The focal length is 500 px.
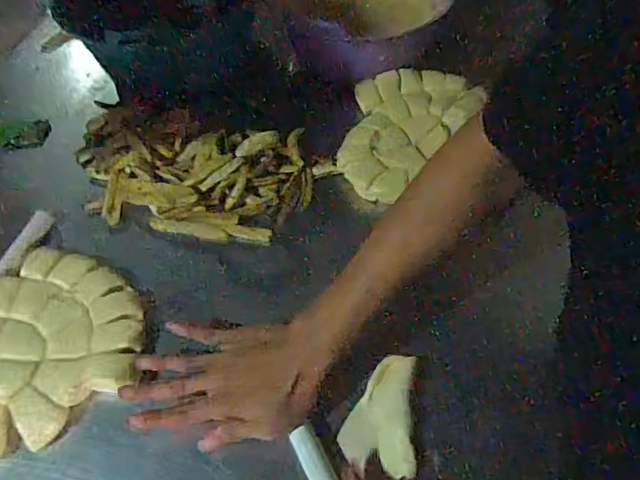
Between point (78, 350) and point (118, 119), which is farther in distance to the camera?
point (118, 119)

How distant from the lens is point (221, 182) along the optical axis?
61.9 centimetres

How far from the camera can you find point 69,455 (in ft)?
1.564

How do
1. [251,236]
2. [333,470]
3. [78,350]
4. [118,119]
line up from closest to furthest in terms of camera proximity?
1. [333,470]
2. [78,350]
3. [251,236]
4. [118,119]

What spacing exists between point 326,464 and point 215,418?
0.345ft

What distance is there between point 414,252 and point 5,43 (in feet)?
2.169

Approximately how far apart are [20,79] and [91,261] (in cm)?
32.3

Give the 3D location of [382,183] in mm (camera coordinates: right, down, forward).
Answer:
(77, -71, 607)

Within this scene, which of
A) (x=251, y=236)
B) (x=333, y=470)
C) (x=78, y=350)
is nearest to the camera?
(x=333, y=470)

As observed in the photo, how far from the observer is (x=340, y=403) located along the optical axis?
17.76 inches

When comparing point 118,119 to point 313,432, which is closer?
point 313,432

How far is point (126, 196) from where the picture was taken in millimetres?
621

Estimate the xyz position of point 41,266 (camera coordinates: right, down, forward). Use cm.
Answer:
(-31.0, 2.9, 57.0)

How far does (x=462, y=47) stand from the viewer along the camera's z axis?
0.682 metres

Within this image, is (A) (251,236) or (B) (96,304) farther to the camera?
(A) (251,236)

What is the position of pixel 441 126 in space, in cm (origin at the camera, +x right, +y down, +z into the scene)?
(16.1, -15.2, 64.9)

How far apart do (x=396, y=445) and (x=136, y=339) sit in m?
0.272

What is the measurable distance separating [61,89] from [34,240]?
0.260m

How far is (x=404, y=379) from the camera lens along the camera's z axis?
460 mm

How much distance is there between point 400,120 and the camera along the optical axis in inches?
26.37

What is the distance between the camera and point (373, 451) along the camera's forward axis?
46.0cm

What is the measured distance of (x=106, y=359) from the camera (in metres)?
0.500

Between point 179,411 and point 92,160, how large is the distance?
0.371m
